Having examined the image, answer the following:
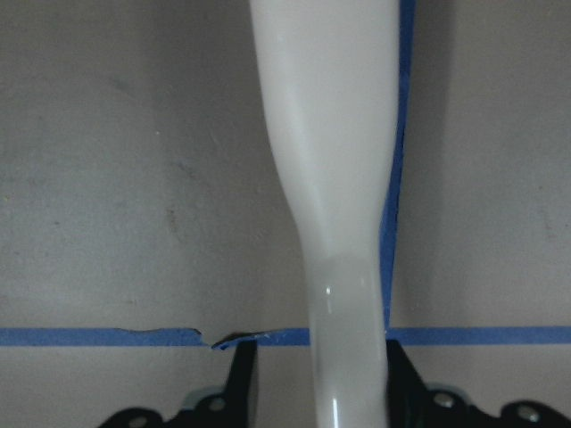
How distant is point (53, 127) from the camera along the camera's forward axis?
16.5 cm

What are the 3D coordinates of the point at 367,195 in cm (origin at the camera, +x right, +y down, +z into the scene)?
(2.2, -0.4, 11.7)

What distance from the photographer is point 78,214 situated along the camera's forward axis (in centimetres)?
17.6

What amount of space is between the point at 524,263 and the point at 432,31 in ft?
0.358

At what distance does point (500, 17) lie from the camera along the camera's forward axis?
153 millimetres

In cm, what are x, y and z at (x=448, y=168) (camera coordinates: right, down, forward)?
(6.5, -1.8, 17.1)

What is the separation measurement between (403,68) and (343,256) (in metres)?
0.084

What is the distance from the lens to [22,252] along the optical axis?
0.596ft

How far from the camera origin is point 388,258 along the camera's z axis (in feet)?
0.601

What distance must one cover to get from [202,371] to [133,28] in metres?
0.155

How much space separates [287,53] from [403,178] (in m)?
0.085

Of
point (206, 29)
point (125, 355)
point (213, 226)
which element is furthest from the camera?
point (125, 355)

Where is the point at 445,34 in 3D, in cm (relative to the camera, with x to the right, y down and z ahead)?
(5.8, -6.7, 15.5)

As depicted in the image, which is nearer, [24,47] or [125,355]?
[24,47]

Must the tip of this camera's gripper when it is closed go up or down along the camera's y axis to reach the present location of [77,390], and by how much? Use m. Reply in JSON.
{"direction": "down", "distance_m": 0.030}

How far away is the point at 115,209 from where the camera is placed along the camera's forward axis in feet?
0.577

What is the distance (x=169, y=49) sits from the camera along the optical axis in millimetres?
156

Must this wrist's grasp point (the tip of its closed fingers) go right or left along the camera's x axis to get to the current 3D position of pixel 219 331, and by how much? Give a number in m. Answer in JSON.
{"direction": "left", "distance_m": 0.045}

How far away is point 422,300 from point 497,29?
0.381 ft

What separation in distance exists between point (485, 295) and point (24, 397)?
9.11 inches

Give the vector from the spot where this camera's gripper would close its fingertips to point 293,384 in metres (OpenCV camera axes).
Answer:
(-0.009, 0.026, 0.045)

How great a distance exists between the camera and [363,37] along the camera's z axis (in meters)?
0.108

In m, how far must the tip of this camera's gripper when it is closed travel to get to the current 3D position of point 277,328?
0.039

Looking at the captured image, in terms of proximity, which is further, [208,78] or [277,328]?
[277,328]

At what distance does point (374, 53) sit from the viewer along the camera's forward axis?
11.0 centimetres

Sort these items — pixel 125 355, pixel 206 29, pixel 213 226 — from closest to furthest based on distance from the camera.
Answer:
1. pixel 206 29
2. pixel 213 226
3. pixel 125 355

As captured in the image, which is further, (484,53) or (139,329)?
(139,329)
